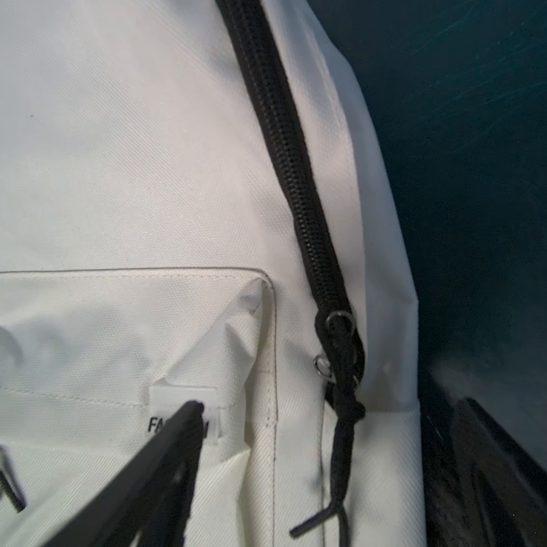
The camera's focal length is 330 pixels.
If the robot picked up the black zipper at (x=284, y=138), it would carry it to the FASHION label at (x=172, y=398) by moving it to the left in the frame.
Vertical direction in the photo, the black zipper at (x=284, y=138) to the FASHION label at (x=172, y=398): down.
